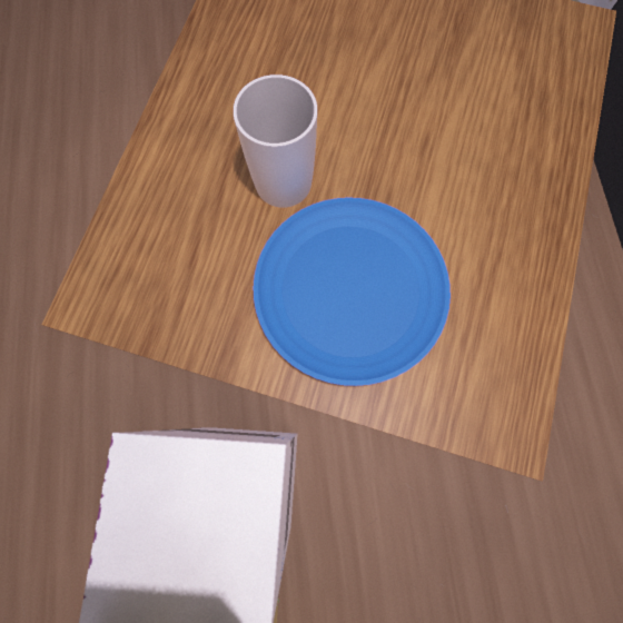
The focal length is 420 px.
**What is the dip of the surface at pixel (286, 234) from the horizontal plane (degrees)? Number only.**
25

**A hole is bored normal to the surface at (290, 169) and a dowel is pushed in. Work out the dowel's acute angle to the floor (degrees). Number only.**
1

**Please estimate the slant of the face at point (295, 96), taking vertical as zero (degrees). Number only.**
0

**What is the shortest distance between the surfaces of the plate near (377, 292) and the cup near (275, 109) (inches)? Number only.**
0.4

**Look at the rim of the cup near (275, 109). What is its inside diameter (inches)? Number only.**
1.7

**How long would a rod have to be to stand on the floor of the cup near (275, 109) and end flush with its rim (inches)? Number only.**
2.7

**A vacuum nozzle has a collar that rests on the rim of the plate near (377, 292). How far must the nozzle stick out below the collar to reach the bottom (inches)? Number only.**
0.3

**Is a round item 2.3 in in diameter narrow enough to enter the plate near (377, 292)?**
Yes.

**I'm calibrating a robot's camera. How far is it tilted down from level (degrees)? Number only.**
75

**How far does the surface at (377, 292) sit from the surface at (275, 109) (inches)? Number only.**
5.3

